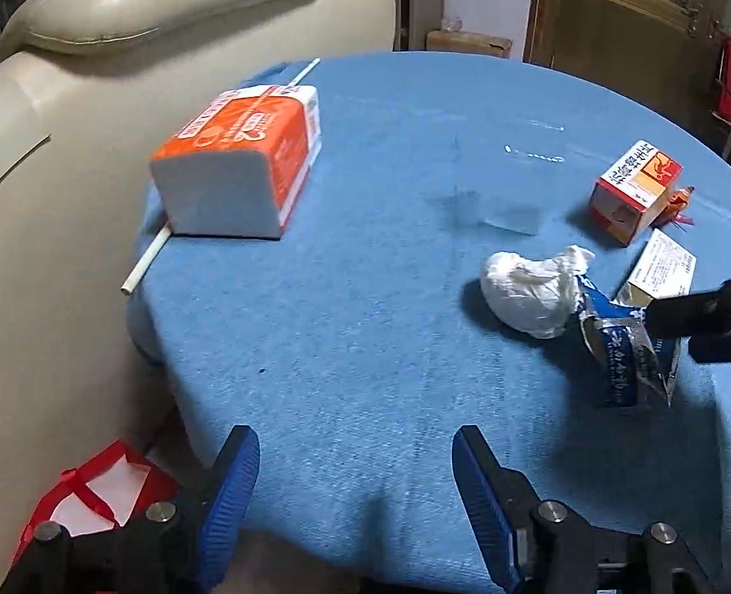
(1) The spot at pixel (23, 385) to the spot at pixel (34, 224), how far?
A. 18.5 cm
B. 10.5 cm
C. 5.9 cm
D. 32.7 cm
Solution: A.
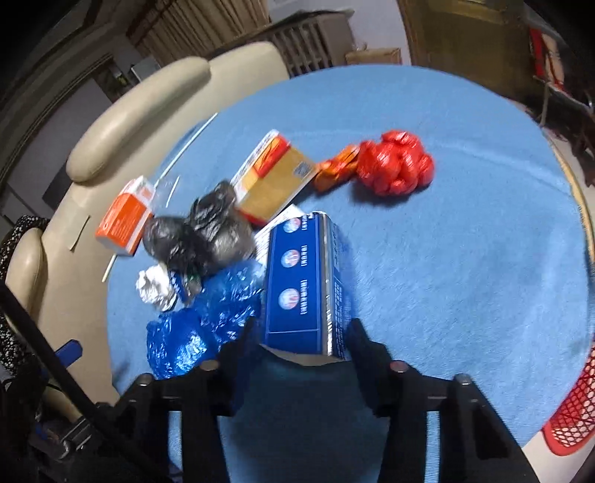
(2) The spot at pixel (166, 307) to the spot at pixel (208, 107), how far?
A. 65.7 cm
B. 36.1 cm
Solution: A.
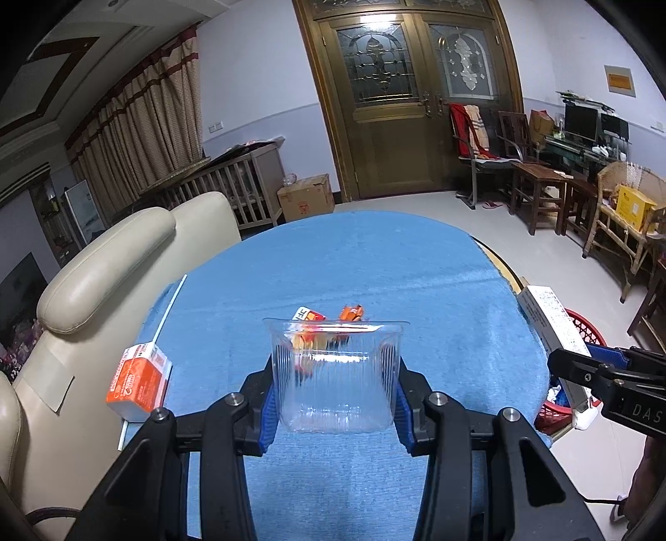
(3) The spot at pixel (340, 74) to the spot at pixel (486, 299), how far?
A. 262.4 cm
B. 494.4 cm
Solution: A.
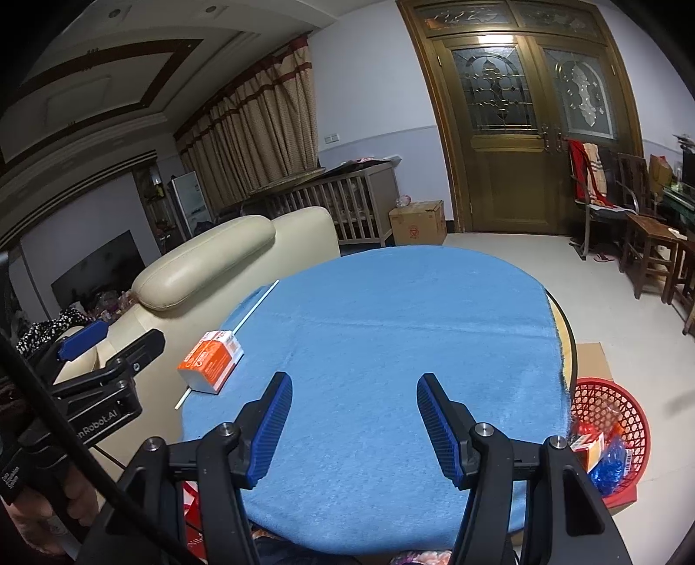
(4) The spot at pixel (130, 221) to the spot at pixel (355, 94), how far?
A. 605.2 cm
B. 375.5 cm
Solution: B.
